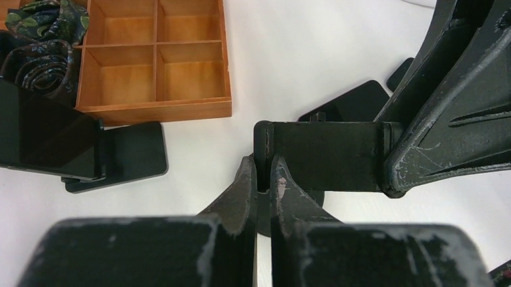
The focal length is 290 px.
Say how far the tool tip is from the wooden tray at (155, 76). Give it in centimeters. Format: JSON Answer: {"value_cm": 25.1}
